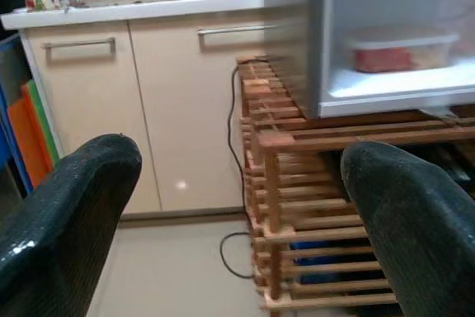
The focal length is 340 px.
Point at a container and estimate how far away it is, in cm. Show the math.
Position in the image: (386, 48)
Edges: (351, 51), (450, 44)
Size in the image = √((450 − 351)² + (51 − 44)²) = 99 px
Real size ≈ 17.1 cm
Distance from the camera = focal length × real size / size in the image = 340 × 17.1 / 99 = 58.7 cm
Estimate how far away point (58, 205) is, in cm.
6.2
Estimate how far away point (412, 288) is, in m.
0.071
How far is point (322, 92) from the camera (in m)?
0.529
